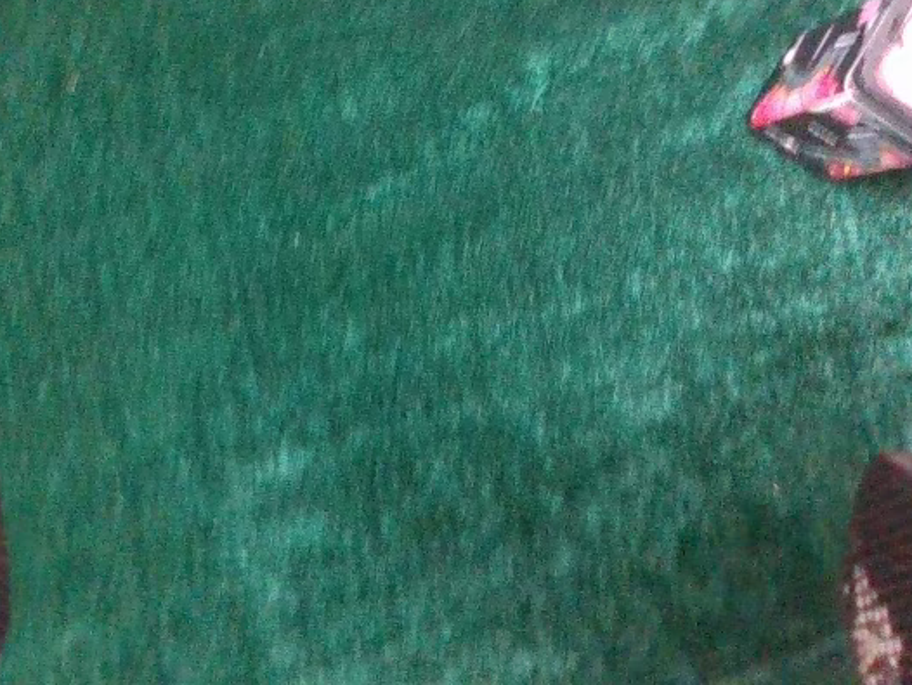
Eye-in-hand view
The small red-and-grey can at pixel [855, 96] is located 26 cm from the end effector's fingertips.
